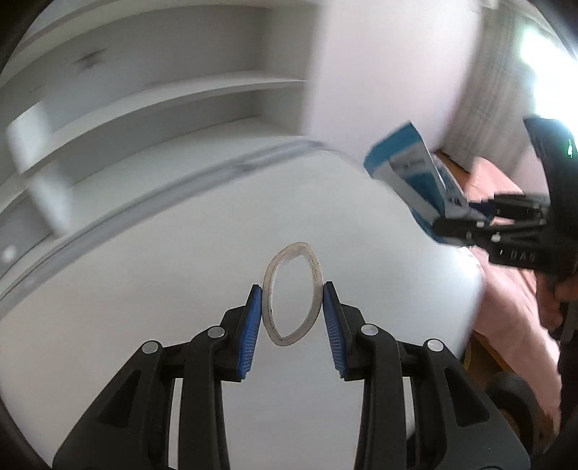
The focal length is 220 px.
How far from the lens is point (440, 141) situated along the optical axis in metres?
2.00

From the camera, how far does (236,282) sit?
21.4 centimetres

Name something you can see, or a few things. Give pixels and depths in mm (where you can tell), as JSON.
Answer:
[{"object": "white desk", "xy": [181, 289], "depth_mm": 199}, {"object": "drawer knob", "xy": [9, 251]}, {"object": "white wall panel", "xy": [379, 72], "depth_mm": 708}, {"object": "clear plastic ring", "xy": [293, 294]}, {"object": "wrapper", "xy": [415, 181], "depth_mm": 151}]

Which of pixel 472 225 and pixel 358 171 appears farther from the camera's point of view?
pixel 358 171

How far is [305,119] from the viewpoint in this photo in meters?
0.41

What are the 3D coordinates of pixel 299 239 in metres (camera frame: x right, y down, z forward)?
(0.011, 0.005, 0.260)

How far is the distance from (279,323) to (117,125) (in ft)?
0.98

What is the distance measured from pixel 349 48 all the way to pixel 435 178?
723mm

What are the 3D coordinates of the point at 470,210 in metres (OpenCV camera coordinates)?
(0.145, -0.020, 0.135)

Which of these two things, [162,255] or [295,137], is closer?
[162,255]

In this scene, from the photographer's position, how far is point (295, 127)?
1.440ft

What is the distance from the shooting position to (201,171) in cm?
32.3

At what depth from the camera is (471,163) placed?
6.540ft

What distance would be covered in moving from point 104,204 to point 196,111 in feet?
0.85

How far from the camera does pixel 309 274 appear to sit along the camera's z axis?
0.23 metres

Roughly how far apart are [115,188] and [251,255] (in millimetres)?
271

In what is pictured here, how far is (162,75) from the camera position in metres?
0.27

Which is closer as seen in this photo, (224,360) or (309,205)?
(224,360)
